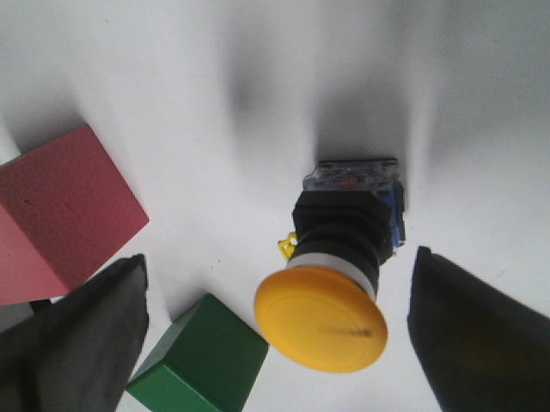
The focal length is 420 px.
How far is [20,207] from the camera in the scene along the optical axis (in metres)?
0.17

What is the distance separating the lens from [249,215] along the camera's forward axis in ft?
0.66

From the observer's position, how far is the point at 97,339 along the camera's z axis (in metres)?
0.09

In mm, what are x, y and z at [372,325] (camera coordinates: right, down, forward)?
(23, 33, 102)

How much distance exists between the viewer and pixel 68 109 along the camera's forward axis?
207 millimetres

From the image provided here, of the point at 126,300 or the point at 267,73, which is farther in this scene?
the point at 267,73

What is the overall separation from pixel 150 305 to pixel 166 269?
0.120 ft

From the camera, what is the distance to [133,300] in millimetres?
106

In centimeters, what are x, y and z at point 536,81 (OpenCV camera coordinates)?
(8.0, -3.3, 13.1)

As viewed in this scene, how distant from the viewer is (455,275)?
98 mm

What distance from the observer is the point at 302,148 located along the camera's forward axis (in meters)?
0.17

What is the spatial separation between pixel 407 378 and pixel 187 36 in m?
0.19

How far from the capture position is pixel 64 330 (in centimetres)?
7.7

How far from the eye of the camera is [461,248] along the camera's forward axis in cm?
16.8

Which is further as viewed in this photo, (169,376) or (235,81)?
(169,376)

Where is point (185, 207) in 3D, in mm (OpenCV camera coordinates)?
(-45, 9, 212)

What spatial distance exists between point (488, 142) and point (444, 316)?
0.07m

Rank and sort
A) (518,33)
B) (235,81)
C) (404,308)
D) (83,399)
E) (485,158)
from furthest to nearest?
(404,308), (235,81), (485,158), (518,33), (83,399)

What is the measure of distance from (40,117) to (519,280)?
23.0 cm

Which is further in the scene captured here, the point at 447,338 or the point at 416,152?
the point at 416,152

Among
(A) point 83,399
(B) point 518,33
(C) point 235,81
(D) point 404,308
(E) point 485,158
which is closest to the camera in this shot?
(A) point 83,399

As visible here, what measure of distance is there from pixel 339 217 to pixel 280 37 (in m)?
0.07

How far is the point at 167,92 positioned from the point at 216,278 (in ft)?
0.34
